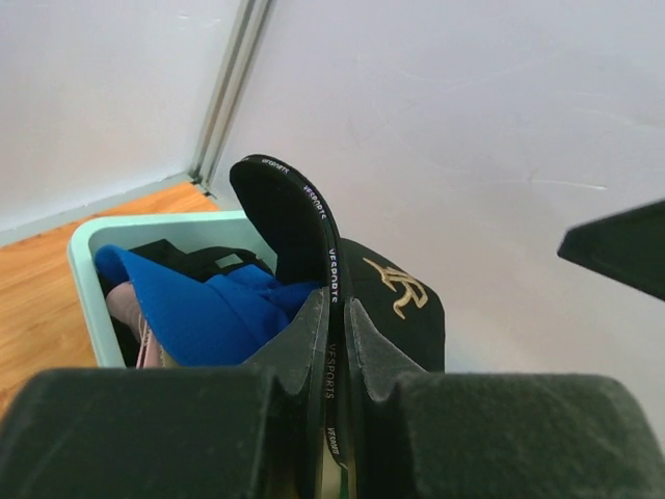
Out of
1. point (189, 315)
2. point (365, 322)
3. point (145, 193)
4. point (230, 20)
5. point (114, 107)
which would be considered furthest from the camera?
point (145, 193)

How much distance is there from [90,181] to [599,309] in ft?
2.155

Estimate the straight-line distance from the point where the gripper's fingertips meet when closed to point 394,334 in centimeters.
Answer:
9.0

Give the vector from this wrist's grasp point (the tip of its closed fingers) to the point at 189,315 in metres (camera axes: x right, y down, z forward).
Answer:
(-0.090, 0.019, 0.095)

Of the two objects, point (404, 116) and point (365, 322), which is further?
point (404, 116)

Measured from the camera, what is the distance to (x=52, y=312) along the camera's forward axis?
40.5 centimetres

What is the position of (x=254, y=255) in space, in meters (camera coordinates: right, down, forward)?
(-0.089, 0.002, 0.428)

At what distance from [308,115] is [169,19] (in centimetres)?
20.2

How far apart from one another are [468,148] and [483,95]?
0.062m

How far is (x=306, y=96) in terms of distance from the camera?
560mm

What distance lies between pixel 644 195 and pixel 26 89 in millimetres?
622

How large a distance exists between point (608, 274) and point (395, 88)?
411 mm

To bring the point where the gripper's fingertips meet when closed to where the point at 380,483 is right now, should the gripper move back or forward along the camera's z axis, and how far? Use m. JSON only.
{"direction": "back", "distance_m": 0.109}

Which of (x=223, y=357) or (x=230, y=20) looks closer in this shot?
(x=223, y=357)

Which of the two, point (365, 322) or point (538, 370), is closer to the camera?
point (365, 322)

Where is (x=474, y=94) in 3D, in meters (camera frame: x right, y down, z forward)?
(0.155, -0.182, 0.461)

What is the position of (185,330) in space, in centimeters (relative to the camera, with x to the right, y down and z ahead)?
(-9.0, 4.5, 23.7)

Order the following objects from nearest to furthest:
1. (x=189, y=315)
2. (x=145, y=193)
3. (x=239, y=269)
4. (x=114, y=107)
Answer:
1. (x=189, y=315)
2. (x=239, y=269)
3. (x=114, y=107)
4. (x=145, y=193)

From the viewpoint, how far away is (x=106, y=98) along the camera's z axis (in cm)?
44.9

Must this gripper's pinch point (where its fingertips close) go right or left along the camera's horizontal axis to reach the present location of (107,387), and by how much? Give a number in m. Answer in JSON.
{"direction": "left", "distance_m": 0.018}

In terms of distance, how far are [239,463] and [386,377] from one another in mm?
49

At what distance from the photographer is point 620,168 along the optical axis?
424 mm

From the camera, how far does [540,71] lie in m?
0.422

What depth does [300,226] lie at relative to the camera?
19.7 cm

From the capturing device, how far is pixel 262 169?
0.193 metres

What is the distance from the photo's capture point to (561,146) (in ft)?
1.447

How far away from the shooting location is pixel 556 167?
452mm
